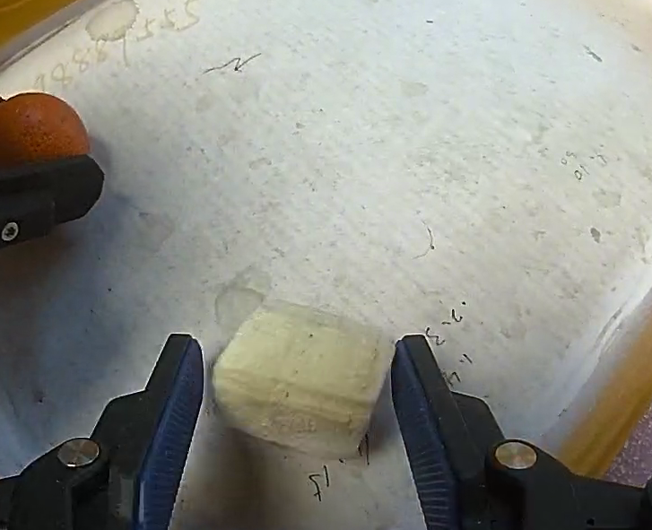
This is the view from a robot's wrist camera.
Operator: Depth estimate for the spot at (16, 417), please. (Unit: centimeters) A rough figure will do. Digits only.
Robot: 13
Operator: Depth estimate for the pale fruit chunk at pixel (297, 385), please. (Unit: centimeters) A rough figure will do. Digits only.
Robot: 10
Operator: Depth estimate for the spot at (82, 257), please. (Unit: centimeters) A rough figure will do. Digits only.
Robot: 15
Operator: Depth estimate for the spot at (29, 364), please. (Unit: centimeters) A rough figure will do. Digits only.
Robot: 14
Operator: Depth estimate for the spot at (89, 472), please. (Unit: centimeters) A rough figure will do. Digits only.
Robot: 7
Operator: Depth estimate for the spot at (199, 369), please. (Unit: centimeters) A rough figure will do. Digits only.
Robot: 12
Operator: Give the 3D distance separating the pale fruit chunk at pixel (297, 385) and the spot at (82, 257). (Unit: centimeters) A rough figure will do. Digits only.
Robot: 8
